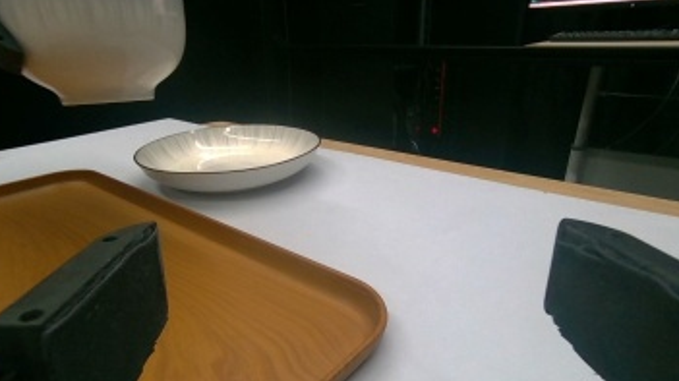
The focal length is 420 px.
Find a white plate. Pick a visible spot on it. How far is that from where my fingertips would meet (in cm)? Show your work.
Where the fingertips would meet: at (351, 242), depth ≈ 11.2 cm
White plate: at (229, 157), depth ≈ 46.7 cm
Ahead = object depth - fingertip depth = 46.7 - 11.2 = 35.5 cm
Right of the fingertips ≈ -10.7 cm
Down from the fingertips ≈ -6.9 cm
Distance = √(ahead² + right² + down²) = √(35.5² + (-10.7)² + (-6.9)²) = 37.7 cm
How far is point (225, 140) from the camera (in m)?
0.488
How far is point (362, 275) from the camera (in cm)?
24.7
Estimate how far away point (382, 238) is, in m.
0.289
